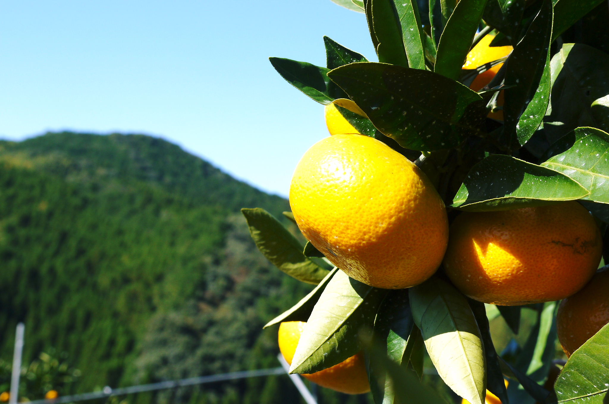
Query: Let's figure out how wide the yellow-orange citrus fruit near (369, 211) is.
Result: 7.5 cm.
Query: what depth is the yellow-orange citrus fruit near (369, 211) at
Result: 25.9 cm.
Query: What's the end-to-end length of the shaded orange fruit near (523, 253)?
Result: 6.9 cm.
